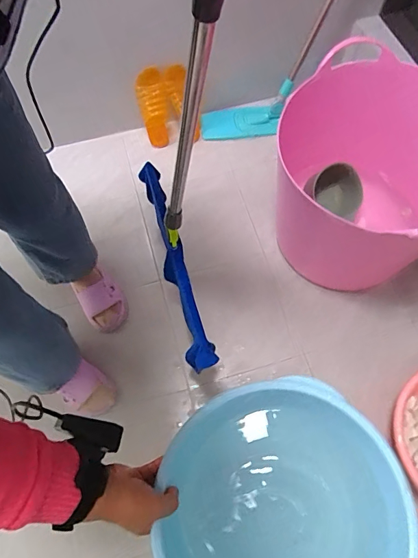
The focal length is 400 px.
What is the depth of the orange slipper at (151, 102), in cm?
121.2
